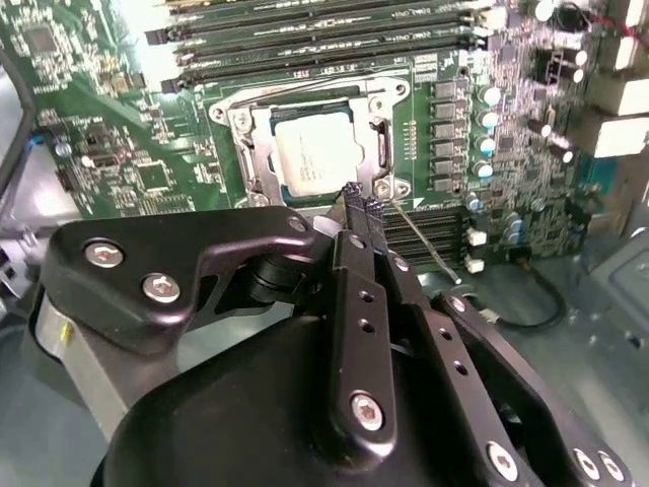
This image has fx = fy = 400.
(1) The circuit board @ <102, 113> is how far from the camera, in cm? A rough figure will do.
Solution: 21 cm
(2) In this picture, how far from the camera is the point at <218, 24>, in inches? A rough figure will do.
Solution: 7 in
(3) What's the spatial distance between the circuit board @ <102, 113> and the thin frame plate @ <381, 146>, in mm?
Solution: 146 mm
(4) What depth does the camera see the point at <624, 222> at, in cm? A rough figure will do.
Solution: 22 cm
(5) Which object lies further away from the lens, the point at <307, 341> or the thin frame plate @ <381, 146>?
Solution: the thin frame plate @ <381, 146>
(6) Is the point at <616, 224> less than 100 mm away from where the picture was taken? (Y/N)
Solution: N
